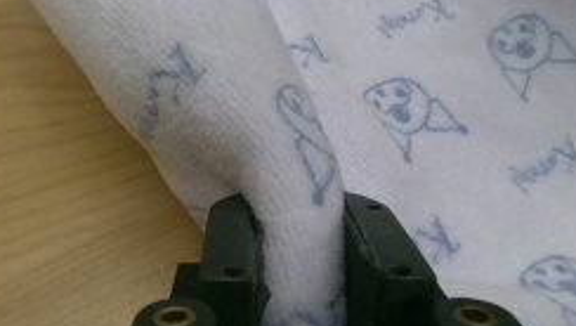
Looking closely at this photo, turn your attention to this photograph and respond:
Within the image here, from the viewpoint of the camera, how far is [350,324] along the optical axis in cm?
8.8

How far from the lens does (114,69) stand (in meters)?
0.094

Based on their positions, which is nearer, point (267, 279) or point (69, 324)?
point (267, 279)

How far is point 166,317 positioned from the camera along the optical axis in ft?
0.222

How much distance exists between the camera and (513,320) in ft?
0.233

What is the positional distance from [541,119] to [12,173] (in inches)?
5.87

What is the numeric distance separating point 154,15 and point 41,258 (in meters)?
0.067

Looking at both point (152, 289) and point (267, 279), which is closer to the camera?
point (267, 279)

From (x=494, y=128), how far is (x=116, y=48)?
10.3 cm

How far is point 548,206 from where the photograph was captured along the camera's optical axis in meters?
0.134

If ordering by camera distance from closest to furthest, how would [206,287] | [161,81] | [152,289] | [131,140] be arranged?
[206,287], [161,81], [152,289], [131,140]

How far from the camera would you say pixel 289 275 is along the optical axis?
0.286 feet

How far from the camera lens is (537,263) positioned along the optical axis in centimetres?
12.6

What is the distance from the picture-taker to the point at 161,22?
96mm

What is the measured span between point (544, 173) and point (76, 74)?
0.138 metres

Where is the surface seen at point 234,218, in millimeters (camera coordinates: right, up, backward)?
(-10, -10, -90)

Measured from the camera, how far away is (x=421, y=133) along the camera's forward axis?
0.134 m

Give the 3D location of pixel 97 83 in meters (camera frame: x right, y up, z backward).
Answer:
(-0.037, 0.015, -0.097)

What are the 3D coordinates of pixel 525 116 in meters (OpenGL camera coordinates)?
(0.067, 0.013, -0.154)

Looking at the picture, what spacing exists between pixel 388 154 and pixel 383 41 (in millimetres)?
43

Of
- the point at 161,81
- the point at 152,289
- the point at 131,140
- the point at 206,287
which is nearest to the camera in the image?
the point at 206,287
